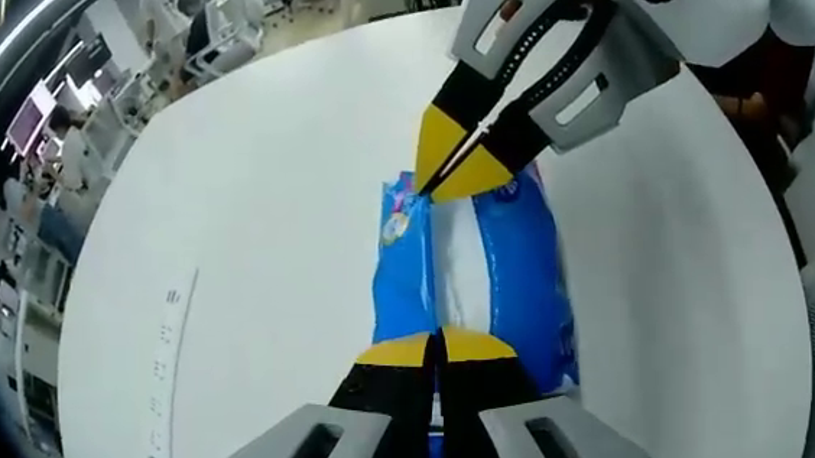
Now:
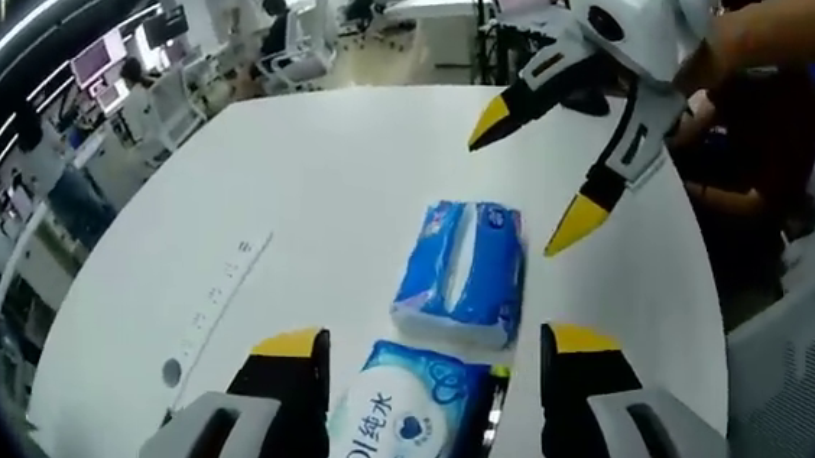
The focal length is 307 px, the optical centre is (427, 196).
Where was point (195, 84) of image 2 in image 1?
[134, 108]
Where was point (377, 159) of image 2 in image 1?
[306, 130]
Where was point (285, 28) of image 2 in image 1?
[205, 22]
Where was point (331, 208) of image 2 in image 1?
[257, 216]
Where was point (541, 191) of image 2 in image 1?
hidden
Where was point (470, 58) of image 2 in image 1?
[405, 2]
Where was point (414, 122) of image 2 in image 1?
[346, 70]
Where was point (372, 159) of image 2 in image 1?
[299, 132]
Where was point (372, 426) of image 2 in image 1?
out of view
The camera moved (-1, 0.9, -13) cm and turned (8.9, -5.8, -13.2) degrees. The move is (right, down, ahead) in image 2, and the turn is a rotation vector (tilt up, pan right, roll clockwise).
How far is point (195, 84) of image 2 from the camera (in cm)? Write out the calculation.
Match in image 1: (134, 108)
Lens distortion: too large to triangulate
Estimated depth ≈ 287.8 cm
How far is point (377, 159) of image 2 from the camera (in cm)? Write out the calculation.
Match in image 1: (306, 130)
Lens distortion: too large to triangulate
Estimated depth ≈ 46.8 cm
